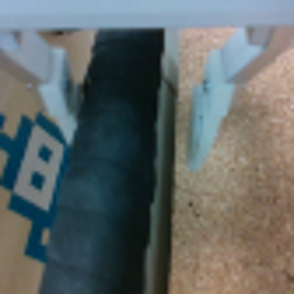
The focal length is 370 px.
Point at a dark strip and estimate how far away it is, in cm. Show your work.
Pixel: (110, 176)
Endpoints: (71, 157), (151, 166)
Size in pixels = √((151 - 71)² + (166 - 157)²) = 81 px
Real size ≈ 2.8 cm
Depth = focal length · real size / size in pixels = 370 · 2.8 / 81 = 12.8 cm
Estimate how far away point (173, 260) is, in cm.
25.6
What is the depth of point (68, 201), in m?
0.12
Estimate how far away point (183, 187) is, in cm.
28.2
